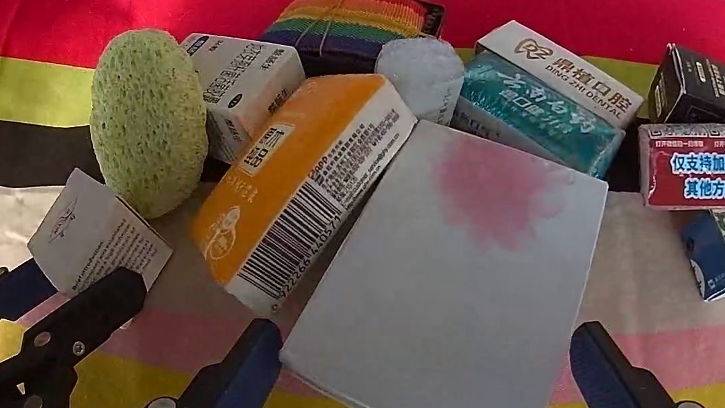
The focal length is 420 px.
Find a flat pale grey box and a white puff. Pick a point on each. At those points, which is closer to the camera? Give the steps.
Flat pale grey box: at (459, 283), depth ≈ 10.1 cm
White puff: at (419, 74), depth ≈ 12.6 cm
Compare the depths: 10.1 < 12.6
Closer to the camera: flat pale grey box
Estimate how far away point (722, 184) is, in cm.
10.9
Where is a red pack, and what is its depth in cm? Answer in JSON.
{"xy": [717, 165], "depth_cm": 10.9}
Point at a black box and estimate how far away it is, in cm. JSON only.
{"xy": [721, 95], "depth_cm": 13.2}
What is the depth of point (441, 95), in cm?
12.9
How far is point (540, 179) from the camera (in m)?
0.116
